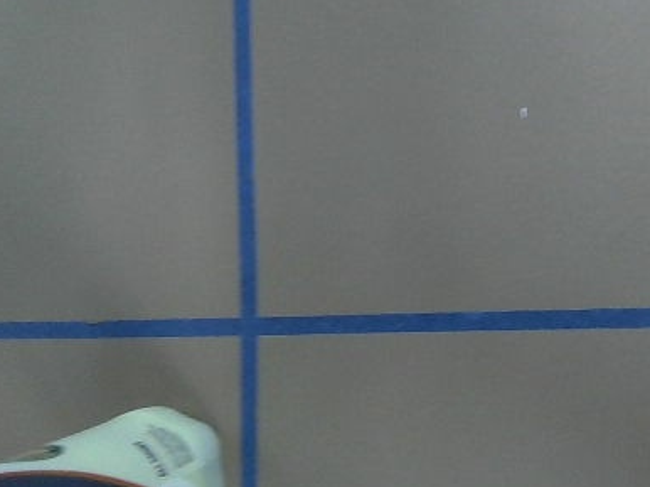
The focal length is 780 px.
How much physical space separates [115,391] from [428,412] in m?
0.18

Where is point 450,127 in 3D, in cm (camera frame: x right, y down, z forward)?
(6.7, -6.2, 40.7)

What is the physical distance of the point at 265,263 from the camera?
43.6cm

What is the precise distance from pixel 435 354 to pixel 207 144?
0.17 metres

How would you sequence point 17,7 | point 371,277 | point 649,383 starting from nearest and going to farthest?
point 649,383
point 371,277
point 17,7

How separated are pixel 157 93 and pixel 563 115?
0.754 ft

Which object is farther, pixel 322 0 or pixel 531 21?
pixel 322 0

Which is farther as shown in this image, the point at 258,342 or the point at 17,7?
the point at 17,7

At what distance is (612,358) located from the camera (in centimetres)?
38.2

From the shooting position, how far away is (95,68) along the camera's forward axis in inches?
18.48

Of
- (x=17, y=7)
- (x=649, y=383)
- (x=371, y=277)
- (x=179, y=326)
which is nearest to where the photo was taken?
(x=649, y=383)

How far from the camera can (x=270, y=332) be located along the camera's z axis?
43.5 centimetres

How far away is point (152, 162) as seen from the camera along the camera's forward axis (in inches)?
18.02

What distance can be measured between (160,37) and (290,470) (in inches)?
10.09

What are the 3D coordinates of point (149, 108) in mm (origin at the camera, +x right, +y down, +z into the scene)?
(-101, -78, 459)

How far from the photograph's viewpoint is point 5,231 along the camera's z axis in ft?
1.59

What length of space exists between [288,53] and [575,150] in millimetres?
166

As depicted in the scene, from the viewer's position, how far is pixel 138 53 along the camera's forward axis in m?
0.46

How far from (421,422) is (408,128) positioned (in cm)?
15.6

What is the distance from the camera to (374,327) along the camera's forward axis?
1.372 feet

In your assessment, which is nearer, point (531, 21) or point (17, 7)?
point (531, 21)

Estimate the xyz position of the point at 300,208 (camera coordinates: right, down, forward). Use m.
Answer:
(-0.013, -0.020, 0.431)

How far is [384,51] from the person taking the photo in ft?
1.37
